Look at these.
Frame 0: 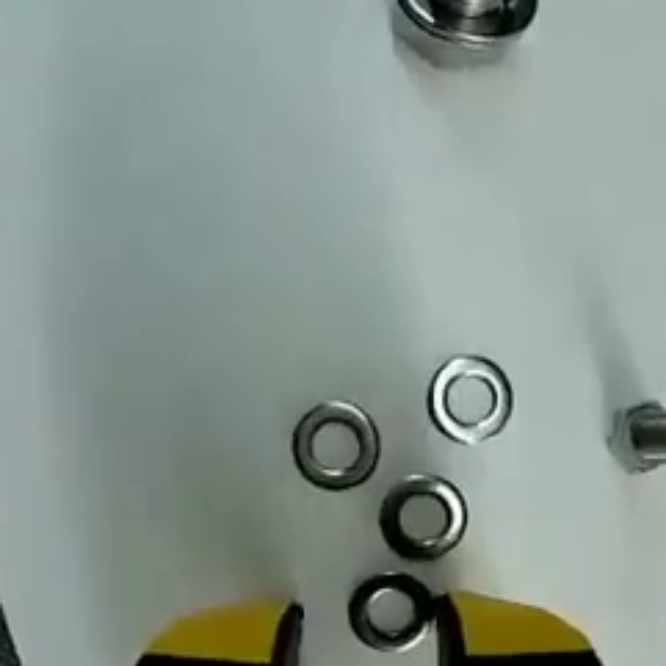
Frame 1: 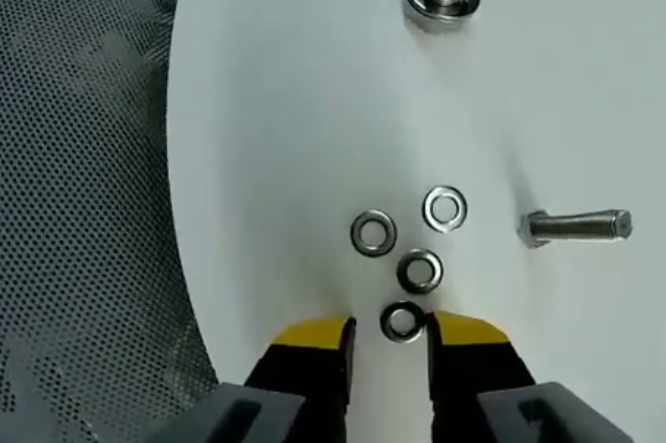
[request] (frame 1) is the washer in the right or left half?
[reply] Right
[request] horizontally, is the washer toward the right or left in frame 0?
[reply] Right
